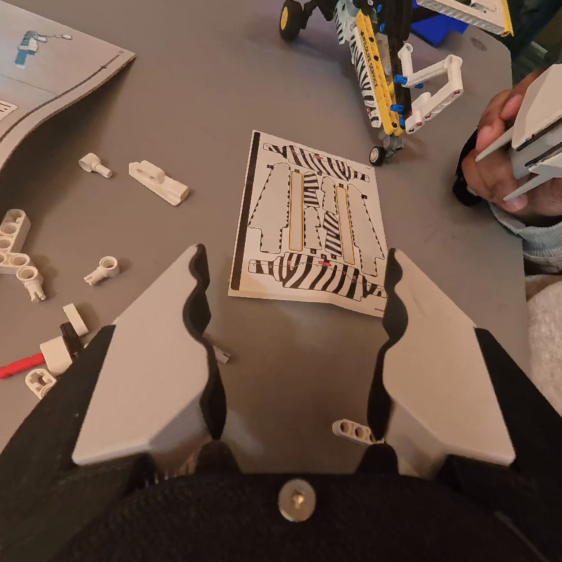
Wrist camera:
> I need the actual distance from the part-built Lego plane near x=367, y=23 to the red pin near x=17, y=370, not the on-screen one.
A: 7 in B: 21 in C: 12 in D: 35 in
C
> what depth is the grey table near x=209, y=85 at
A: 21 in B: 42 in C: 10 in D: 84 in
C
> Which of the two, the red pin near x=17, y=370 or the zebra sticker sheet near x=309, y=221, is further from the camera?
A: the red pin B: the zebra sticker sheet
B
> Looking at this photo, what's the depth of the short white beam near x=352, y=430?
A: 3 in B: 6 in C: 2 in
B
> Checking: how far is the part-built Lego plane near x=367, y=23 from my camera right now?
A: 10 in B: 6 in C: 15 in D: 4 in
A
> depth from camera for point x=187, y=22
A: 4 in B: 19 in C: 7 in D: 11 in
D
